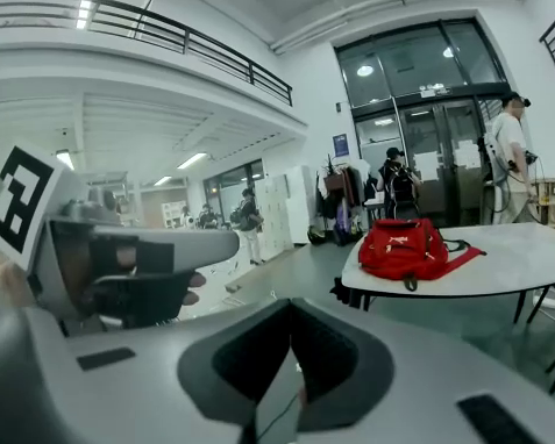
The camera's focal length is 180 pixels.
1. the backpack at <407, 249> further than 1 meter from cam
no
2. farther from camera: the point at <396, 288> or the point at <383, 59>?
the point at <383, 59>
3. Which one is closer up, the point at <328, 184> or the point at <357, 292>?
the point at <357, 292>
4. What's the distance from my viewpoint to the point at <264, 212> (meters)?
approx. 4.15 meters
5. Depth of the point at <358, 147> from the viewer (meters)?
approx. 3.24 meters
6. Give the 3D distance separating the backpack at <407, 249> and the point at <264, 212>. (in meters)
approx. 3.67 meters
